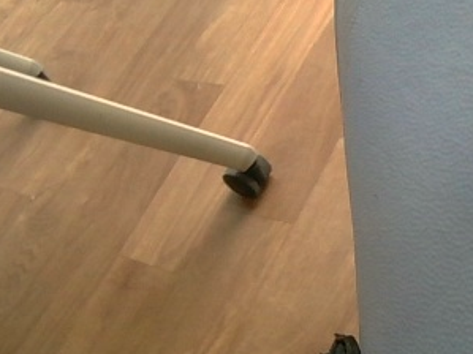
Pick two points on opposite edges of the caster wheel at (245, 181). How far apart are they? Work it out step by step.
Actual size: about 5.0 cm
Opposite edges: (231, 188), (270, 170)
Size in pixels = sqrt((270 - 231)^2 + (188 - 170)^2) = 43 px
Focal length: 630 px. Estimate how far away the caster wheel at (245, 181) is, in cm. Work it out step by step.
Depth = focal length * actual size / size in pixels = 630 * 5.0 / 43 = 73.3 cm
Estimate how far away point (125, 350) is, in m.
0.708
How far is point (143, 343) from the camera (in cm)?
70.4
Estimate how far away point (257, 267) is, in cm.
70.0
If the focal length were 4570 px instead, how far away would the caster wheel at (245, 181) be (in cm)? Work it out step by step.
Depth = focal length * actual size / size in pixels = 4570 * 5.0 / 43 = 531.4 cm
